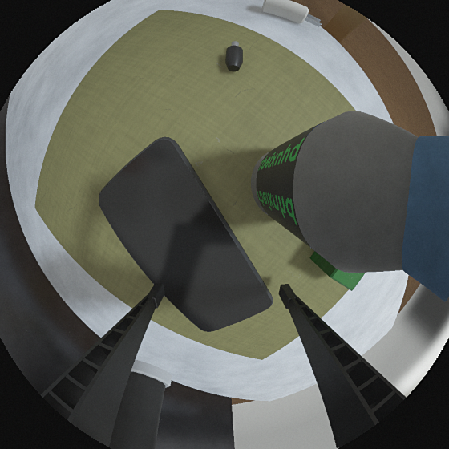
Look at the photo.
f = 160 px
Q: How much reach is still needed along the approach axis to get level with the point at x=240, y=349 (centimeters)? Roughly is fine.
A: 2 cm.
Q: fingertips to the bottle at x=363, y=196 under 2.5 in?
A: No.
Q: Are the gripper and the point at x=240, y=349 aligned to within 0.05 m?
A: No.
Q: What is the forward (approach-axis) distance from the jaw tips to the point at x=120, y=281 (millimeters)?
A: 12 mm.
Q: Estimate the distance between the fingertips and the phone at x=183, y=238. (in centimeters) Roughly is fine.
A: 5 cm.
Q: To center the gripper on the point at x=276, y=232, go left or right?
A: Right.
